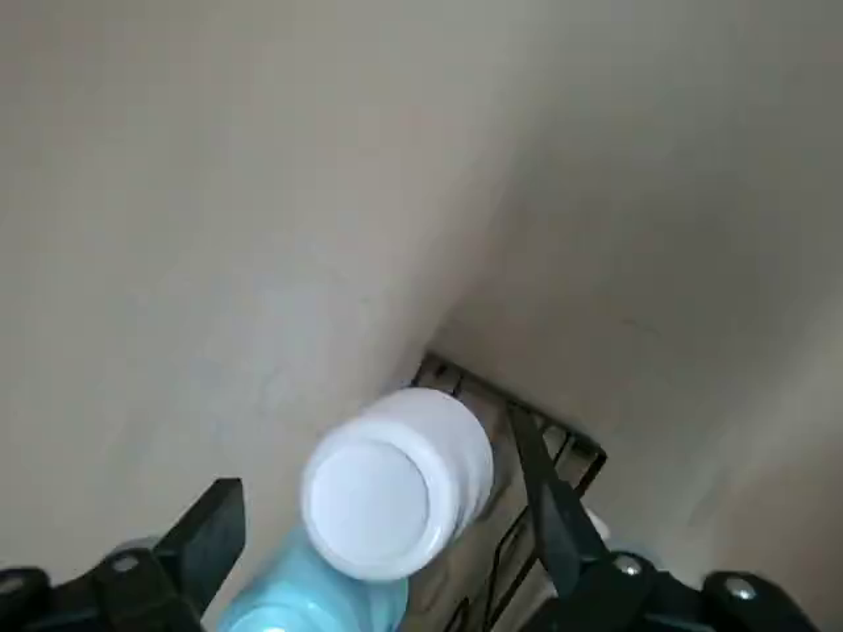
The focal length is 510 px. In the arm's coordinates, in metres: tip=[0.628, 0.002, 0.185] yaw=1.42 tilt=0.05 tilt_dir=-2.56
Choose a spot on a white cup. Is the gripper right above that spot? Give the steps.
White cup: pixel (395, 482)
Spot straight below the gripper: (403, 462)
Error right in the image ≈ -0.002 m
Error up in the image ≈ -0.007 m
Image right, in the arm's axes = (cos(yaw), sin(yaw)) = (cos(1.42), sin(1.42)) = (0.150, 0.989)
Image up, in the arm's axes = (-sin(yaw), cos(yaw)) = (-0.989, 0.150)
Move = error right * image right + error up * image up = -0.002 * (0.150, 0.989) + (-0.007) * (-0.989, 0.150) = (0.007, -0.003) m
Goal = tip + move = (0.628, 0.002) + (0.007, -0.003) = (0.635, -0.001) m
Length of the move = sqrt(0.007^2 + (-0.003)^2) = 0.008 m
Lined up (within 0.02 m)? 0.008 < 0.02, so yes
